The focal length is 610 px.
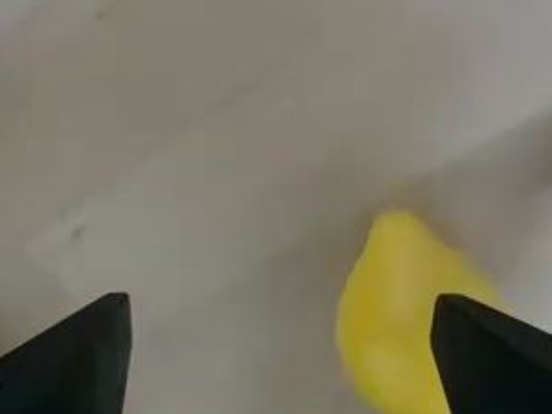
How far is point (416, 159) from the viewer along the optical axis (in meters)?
0.15

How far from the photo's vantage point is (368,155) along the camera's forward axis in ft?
0.49

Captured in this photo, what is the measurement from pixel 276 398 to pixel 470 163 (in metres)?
0.09

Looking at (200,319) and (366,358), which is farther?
(200,319)

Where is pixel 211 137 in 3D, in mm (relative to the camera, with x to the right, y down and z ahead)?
(-16, -17, 146)

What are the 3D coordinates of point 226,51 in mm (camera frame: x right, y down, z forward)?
(-12, -35, 137)

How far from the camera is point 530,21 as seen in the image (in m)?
0.14

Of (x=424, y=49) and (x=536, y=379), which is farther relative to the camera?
(x=424, y=49)

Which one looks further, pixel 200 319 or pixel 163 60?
pixel 200 319

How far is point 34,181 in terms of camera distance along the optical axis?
148 mm

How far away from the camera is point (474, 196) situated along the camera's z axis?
15.7 cm

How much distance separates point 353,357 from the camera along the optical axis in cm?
14.5

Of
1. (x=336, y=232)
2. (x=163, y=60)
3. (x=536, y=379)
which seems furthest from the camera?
(x=336, y=232)

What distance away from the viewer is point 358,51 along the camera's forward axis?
13.9cm

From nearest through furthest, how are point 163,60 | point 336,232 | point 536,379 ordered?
point 536,379 → point 163,60 → point 336,232

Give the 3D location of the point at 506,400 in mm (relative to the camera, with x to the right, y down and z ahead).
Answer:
(27, 23, 74)

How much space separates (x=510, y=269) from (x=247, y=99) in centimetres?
8.4

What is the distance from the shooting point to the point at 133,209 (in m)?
0.15

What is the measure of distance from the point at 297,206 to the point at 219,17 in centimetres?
5.0

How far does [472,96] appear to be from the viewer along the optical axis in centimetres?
14.5

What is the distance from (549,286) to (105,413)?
129 mm

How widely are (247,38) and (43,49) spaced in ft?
0.15

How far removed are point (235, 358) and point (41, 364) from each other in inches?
4.26
